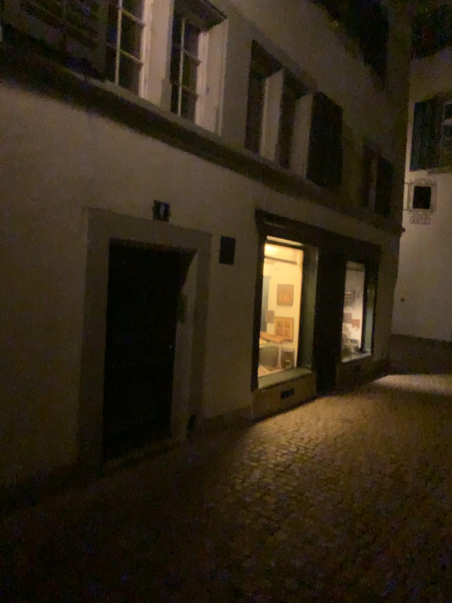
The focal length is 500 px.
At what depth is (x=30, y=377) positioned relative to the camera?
3293 mm

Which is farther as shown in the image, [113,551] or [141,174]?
[141,174]

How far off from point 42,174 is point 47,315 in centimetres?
94

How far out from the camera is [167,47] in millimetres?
4301

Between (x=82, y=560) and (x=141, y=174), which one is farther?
(x=141, y=174)

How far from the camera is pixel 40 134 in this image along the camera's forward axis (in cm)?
323

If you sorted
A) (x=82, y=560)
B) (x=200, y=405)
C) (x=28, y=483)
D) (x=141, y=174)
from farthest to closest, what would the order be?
1. (x=200, y=405)
2. (x=141, y=174)
3. (x=28, y=483)
4. (x=82, y=560)

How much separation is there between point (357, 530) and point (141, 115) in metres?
3.48

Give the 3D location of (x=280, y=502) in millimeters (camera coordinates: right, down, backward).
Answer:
(421, 1581, -3809)

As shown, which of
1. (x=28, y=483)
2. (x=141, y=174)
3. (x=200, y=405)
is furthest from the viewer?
(x=200, y=405)

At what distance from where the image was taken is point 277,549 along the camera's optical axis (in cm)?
314

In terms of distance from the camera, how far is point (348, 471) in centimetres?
453

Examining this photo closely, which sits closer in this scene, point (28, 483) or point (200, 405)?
point (28, 483)

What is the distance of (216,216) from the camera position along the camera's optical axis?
4.93 m

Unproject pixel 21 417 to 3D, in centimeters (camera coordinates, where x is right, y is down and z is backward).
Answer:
(-133, 80, -326)

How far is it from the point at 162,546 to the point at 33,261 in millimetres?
1974

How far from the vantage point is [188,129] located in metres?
4.46

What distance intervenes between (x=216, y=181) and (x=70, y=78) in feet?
6.09

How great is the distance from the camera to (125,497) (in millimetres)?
3650

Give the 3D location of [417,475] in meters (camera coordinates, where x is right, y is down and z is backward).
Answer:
(1.75, 1.66, -4.56)

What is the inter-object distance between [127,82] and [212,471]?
129 inches

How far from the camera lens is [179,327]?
16.0 feet

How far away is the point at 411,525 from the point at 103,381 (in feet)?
8.48
